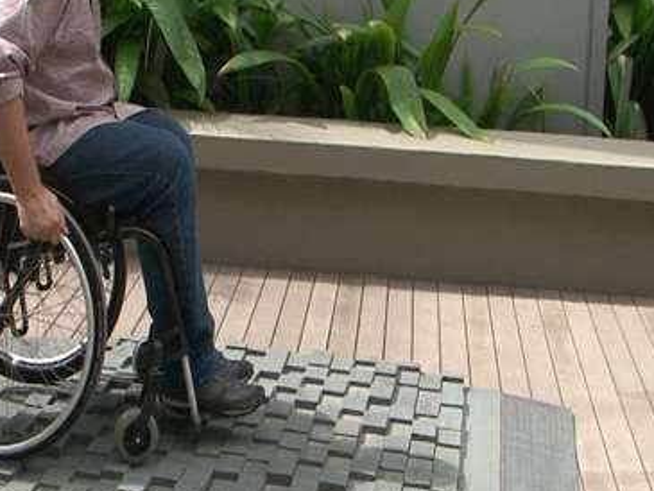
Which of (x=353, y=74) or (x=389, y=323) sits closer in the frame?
(x=389, y=323)

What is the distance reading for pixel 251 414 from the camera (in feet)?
12.1

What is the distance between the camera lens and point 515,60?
604 centimetres

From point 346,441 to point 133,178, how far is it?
2.66 feet

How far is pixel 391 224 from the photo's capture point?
211 inches

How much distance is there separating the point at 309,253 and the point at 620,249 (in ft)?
3.46

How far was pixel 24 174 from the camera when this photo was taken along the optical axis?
310cm

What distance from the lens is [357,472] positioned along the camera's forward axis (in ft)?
11.3

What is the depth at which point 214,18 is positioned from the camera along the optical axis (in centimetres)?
581

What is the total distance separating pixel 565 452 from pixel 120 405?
1088mm

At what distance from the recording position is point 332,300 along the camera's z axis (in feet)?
16.7

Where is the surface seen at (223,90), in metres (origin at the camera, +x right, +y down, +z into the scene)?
(-0.40, -0.60, 5.95)

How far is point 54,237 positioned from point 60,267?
0.45m

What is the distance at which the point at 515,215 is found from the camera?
5.33m

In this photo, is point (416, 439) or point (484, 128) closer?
point (416, 439)

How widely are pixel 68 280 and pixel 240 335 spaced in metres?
1.01

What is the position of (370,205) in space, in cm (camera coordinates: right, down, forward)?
(15, -14, 536)

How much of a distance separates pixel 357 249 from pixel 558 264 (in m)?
0.68

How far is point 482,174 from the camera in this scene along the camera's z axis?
5215mm

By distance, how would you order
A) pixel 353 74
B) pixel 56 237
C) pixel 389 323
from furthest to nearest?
pixel 353 74 > pixel 389 323 > pixel 56 237

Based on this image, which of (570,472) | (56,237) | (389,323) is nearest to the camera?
(56,237)

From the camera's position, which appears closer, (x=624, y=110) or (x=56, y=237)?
(x=56, y=237)

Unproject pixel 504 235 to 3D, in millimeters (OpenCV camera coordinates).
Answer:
(603, -35, 5350)
